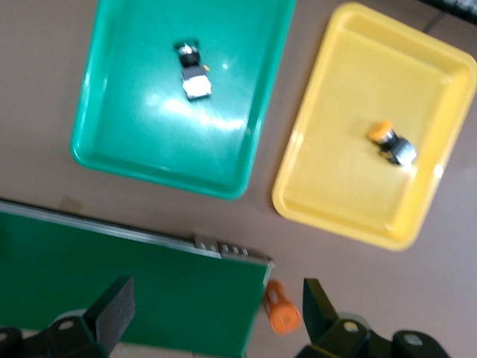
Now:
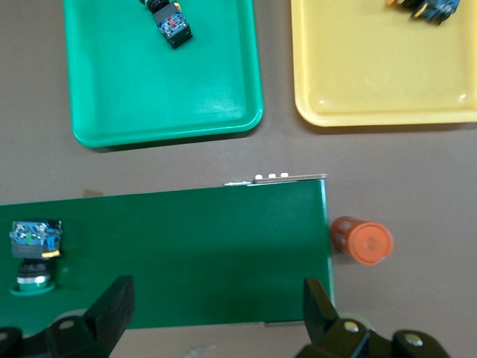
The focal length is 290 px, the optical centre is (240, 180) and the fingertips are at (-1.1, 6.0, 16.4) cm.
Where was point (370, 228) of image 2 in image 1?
[289, 310]
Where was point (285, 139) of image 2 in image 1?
[252, 210]
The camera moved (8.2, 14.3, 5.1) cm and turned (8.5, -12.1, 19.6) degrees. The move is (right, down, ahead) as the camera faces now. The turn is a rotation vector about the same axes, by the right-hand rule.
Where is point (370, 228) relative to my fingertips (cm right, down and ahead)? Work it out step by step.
Match in image 1: (289, 310)
Lens distortion: small
Corrected for the turn = (289, 310) rotated by (-8.5, 12.1, -19.6) degrees = (418, 338)
Disparity in y = 338 − 228 = 110 px
Pixels from centre = 338 − 180 = 158 px
Depth = (focal length × move down − pixels from centre × move ahead) ÷ disparity = (290 × 14.3 − 158 × 5.1) ÷ 110 = (4147 − 805.8) ÷ 110 = 3341.2 ÷ 110 = 30.4 cm
Right of the camera = (x − centre x) × depth ÷ focal length = (370 − 240) × 30.4 ÷ 290 = 13.6 cm
Down from the camera = (y − centre y) × depth ÷ focal length = (228 − 180) × 30.4 ÷ 290 = 5.0 cm
From the fingertips = (right, down, depth) − fingertips = (13.6, 5.0, 30.4) − (-1.1, 6.0, 16.4) = (14.7, -1.0, 14.0) cm
Between the fingers? no
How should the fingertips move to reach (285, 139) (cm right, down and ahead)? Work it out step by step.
Match in image 1: (252, 210)
Lens distortion: small
Corrected for the turn = (252, 210) rotated by (-8.5, 12.1, -19.6) degrees = (333, 239)
Disparity in y = 239 − 139 = 100 px
Pixels from centre = 239 − 180 = 59 px
Depth = (focal length × move down − pixels from centre × move ahead) ÷ disparity = (290 × 14.3 − 59 × 5.1) ÷ 100 = (4147 − 300.9) ÷ 100 = 3846.1 ÷ 100 = 38.5 cm
Right of the camera = (x − centre x) × depth ÷ focal length = (285 − 240) × 38.5 ÷ 290 = 6.0 cm
Down from the camera = (y − centre y) × depth ÷ focal length = (139 − 180) × 38.5 ÷ 290 = -5.4 cm
From the fingertips = (right, down, depth) − fingertips = (6.0, -5.4, 38.5) − (-1.1, 6.0, 16.4) = (7.1, -11.4, 22.1) cm
Between the fingers? no
